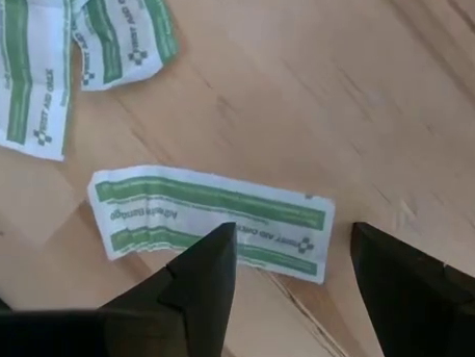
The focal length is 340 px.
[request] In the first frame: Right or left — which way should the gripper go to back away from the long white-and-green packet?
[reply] Right.
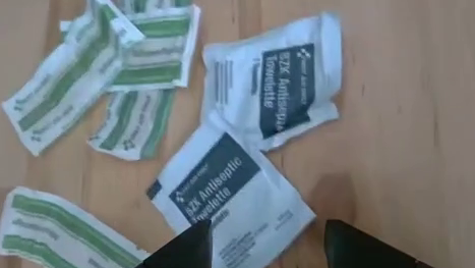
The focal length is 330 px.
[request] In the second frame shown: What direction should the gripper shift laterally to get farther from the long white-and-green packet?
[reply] Right.
